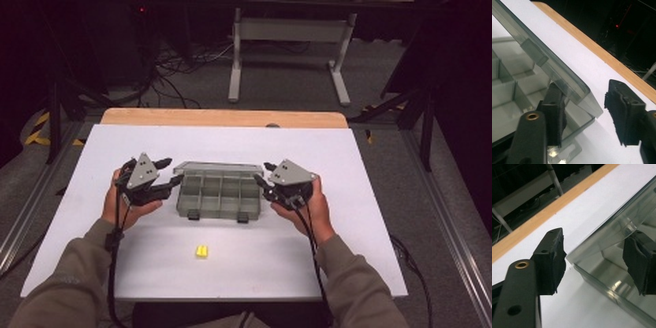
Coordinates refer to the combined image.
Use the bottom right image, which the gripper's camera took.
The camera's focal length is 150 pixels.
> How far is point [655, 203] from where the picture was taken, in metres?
Maybe 0.098 m.
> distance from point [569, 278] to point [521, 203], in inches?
Approximately 62.0 in.
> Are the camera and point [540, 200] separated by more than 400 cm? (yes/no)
no
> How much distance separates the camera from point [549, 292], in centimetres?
It's about 8.7 cm away.
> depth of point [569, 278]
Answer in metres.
Somewhere near 0.225 m.
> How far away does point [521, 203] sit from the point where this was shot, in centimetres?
Looks like 161.2 cm.
